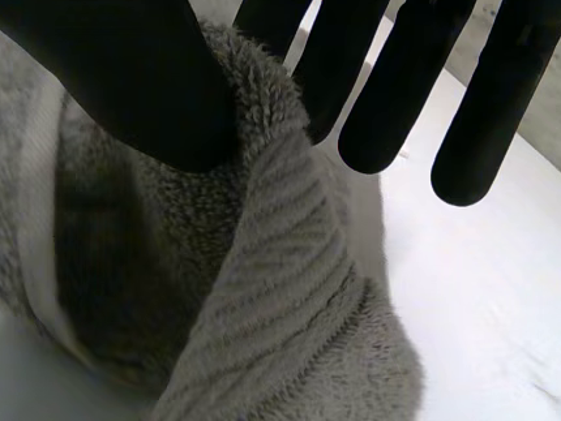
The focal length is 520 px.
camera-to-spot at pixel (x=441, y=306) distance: 13.3 inches.
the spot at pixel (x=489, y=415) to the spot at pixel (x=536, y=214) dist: 9.0 inches.
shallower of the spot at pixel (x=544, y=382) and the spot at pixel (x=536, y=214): The spot at pixel (x=544, y=382).
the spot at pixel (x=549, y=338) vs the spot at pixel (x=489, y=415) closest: The spot at pixel (x=489, y=415).
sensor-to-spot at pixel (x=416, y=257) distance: 14.0 inches.
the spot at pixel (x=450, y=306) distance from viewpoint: 13.5 inches.
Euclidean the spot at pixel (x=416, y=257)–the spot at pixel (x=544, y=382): 4.6 inches.
